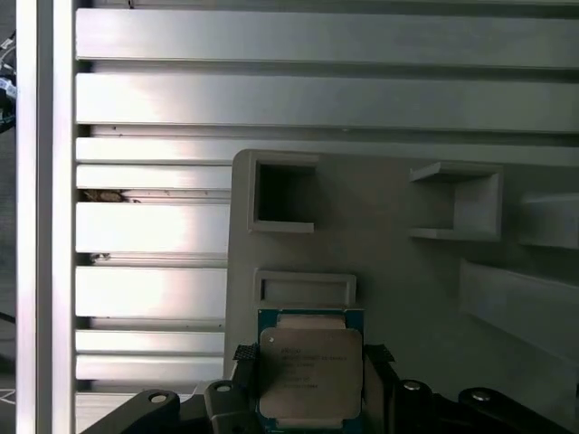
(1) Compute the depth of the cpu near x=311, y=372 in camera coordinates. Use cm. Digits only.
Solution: 14.1
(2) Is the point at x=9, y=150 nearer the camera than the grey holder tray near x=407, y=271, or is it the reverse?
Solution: grey holder tray near x=407, y=271
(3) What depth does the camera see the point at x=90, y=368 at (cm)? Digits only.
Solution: 22.0
